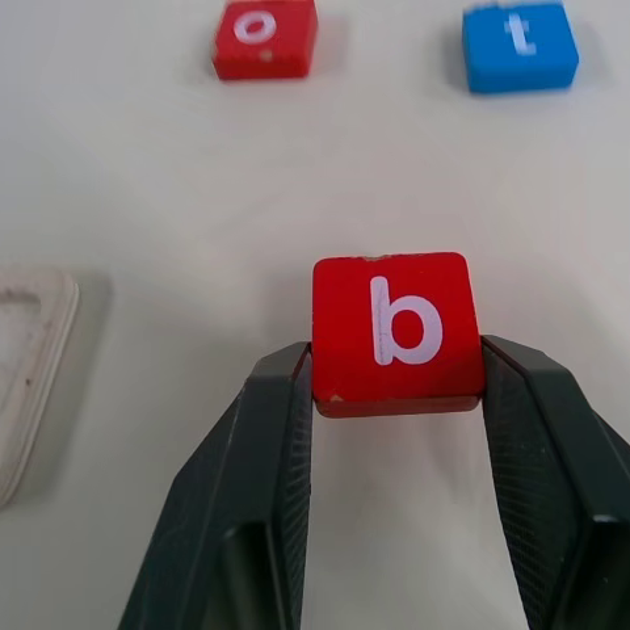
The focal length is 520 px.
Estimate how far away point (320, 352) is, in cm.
9.7
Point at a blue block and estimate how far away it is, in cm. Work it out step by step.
Position in the image: (521, 49)
Edge pixels: (465, 51), (574, 43)
Apparent size = √((574 - 465)² + (51 - 43)²) = 109 px
Actual size ≈ 3.1 cm
Distance = focal length × actual size / apparent size = 520 × 3.1 / 109 = 14.8 cm
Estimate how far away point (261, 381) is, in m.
0.077
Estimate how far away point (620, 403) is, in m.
0.110
